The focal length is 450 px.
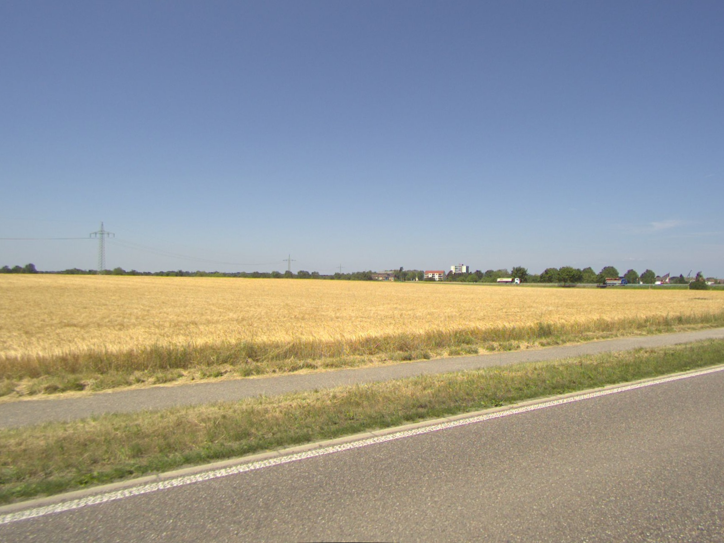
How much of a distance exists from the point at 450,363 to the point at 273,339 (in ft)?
14.8

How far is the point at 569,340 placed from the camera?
14974 mm

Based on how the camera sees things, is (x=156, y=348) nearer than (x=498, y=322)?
Yes

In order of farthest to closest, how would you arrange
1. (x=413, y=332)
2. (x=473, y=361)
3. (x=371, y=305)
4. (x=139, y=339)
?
(x=371, y=305) > (x=413, y=332) > (x=473, y=361) > (x=139, y=339)

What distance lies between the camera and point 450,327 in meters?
14.8

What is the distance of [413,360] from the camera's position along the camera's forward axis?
1083 centimetres

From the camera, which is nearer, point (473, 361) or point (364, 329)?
point (473, 361)

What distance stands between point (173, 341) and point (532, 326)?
1310 centimetres

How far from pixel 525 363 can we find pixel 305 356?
562cm

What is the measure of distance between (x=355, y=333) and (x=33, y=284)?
46.2m

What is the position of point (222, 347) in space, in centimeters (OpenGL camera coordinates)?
(-341, -179, -1077)

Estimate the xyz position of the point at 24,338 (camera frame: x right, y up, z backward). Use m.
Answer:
(-7.70, -1.47, -9.94)

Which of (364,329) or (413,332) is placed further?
(413,332)

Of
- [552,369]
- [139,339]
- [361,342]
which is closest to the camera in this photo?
[552,369]

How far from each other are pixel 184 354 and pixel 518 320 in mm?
11649

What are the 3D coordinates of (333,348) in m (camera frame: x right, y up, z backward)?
(-0.80, -2.07, -12.44)

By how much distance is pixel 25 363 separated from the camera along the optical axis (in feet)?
28.7

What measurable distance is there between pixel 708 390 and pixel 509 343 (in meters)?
7.92

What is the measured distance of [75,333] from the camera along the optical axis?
10.7m

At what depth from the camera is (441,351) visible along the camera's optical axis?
500 inches

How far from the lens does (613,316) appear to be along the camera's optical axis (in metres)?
19.9

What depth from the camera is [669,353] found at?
8.94 metres

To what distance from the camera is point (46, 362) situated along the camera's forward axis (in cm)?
898
